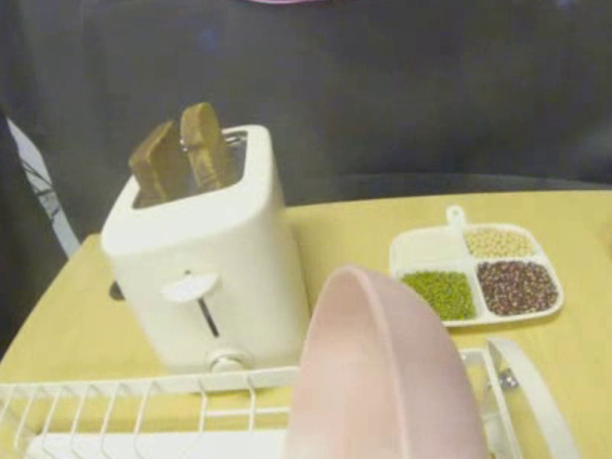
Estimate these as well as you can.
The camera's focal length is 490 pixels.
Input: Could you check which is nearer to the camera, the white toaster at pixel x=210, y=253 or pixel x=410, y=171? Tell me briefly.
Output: I'd say the white toaster at pixel x=210, y=253.
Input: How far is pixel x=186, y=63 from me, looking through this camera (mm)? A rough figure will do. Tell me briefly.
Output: Maybe 691 millimeters.
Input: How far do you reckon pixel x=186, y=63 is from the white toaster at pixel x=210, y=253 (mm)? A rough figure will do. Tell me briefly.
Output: Roughly 496 millimeters.
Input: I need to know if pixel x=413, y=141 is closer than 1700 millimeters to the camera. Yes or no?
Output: Yes
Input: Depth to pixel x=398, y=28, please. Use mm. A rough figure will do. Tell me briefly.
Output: It's roughly 642 millimeters from the lens.
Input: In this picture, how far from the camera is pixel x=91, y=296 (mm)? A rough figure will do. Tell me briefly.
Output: I'd say 589 millimeters.
